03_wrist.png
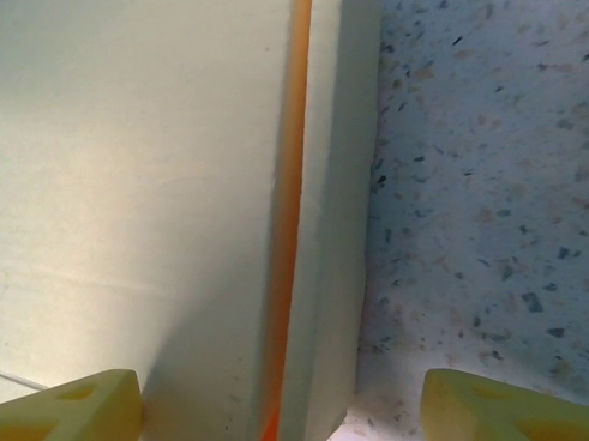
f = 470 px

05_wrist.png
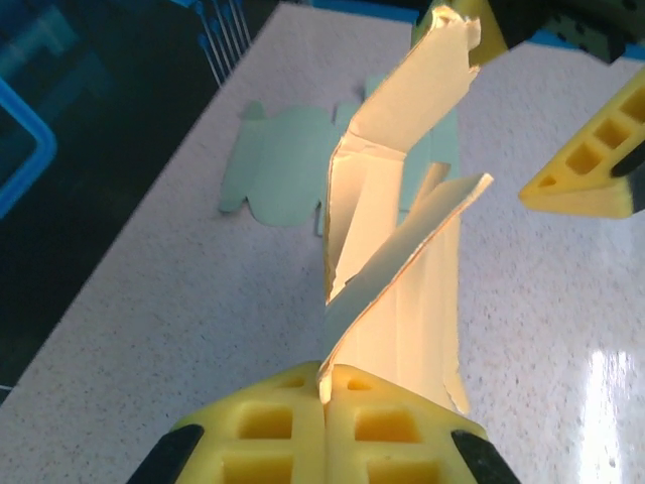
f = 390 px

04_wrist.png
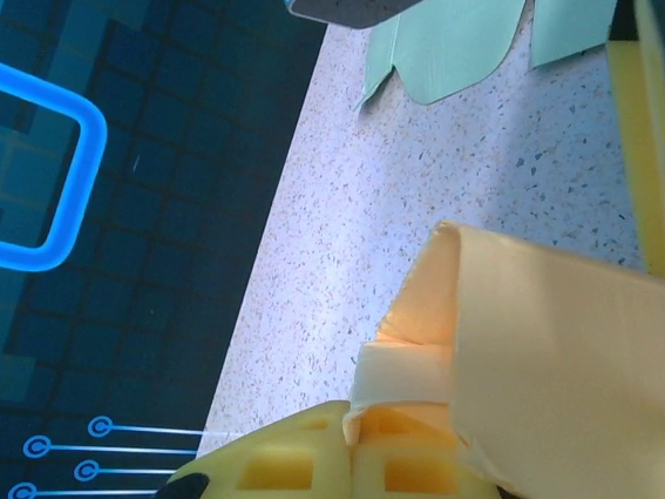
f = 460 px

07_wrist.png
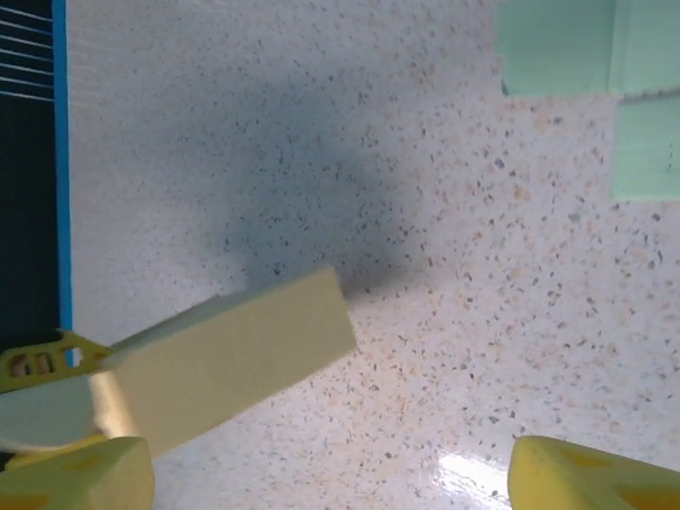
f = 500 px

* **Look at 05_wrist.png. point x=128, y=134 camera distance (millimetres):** 491
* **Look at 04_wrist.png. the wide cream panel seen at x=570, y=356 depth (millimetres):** 69
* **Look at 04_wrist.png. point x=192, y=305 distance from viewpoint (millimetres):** 393
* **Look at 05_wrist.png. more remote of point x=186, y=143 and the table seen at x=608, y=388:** point x=186, y=143
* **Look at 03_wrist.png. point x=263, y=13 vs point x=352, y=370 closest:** point x=263, y=13
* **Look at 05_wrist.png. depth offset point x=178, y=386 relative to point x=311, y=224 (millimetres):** -84
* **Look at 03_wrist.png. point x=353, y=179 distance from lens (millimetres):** 103
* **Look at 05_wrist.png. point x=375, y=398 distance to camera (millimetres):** 72
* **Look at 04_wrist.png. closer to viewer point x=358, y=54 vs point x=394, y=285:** point x=394, y=285
